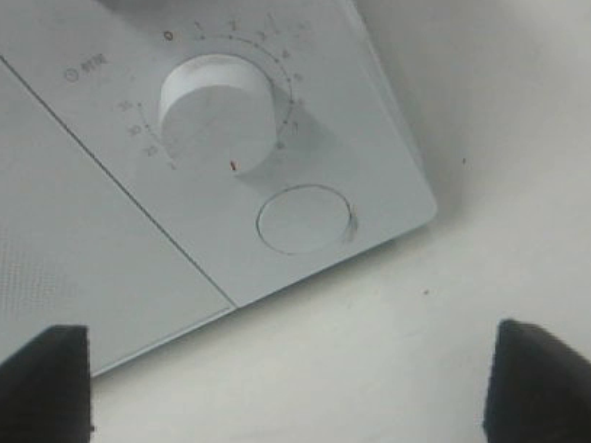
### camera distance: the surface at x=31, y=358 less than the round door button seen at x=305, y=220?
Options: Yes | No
Yes

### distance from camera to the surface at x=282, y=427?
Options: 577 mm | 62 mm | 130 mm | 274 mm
274 mm

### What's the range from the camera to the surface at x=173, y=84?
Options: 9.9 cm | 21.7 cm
21.7 cm

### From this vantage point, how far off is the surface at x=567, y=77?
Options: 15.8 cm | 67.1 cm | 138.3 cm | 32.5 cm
32.5 cm

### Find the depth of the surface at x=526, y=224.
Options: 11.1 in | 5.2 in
11.1 in

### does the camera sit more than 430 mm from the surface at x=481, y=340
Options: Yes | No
No

